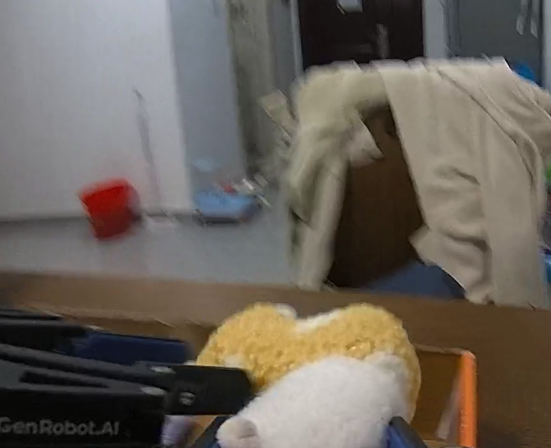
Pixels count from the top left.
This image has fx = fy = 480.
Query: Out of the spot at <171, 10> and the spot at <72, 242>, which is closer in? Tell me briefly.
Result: The spot at <171, 10>.
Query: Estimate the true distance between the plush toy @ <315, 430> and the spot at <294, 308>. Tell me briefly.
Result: I'd say 0.32 meters.
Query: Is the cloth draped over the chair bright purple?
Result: No, the cloth is a pale beige or cream colour.
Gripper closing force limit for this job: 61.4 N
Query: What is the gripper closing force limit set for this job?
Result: 61.4 N
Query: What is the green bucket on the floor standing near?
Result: The bucket is red, not green; it's near a wall.
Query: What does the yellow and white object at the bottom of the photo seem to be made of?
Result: It seems to be made of soft, fuzzy plush fabric.
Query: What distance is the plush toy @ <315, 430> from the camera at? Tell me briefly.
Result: 0.12 meters.
